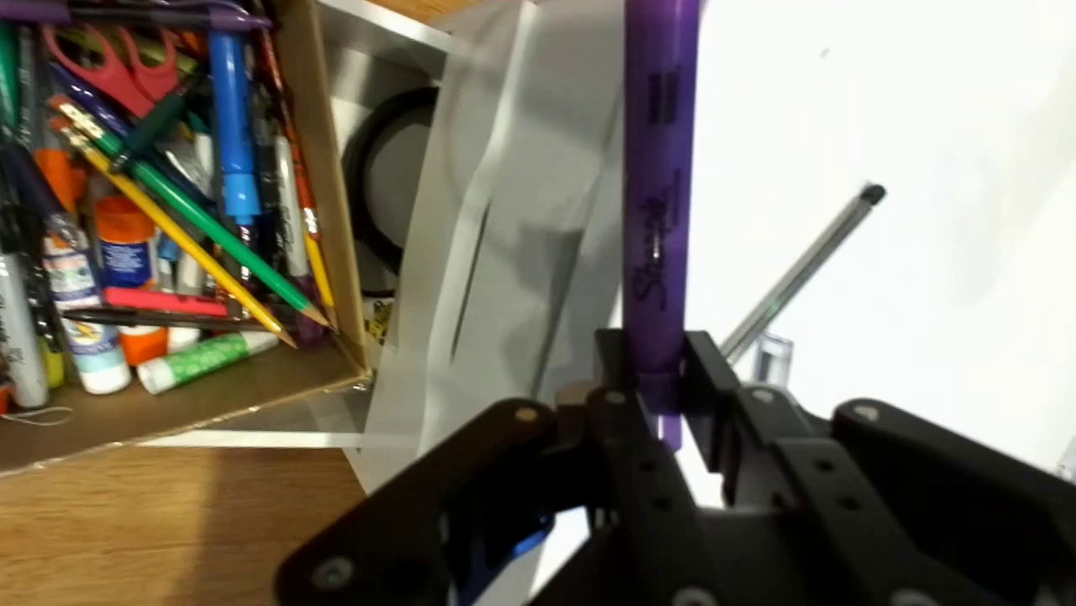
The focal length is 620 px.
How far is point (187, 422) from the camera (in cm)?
33.4
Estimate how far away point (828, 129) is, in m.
0.251
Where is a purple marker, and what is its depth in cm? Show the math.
Position in the image: (662, 225)
Endpoints: (624, 224), (687, 224)
Size in the image = 687 − 624 = 63 px
Real size ≈ 1.5 cm
Distance from the camera = focal length × real size ÷ size in the image = 620 × 1.5 ÷ 63 = 14.8 cm
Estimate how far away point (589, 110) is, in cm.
27.5
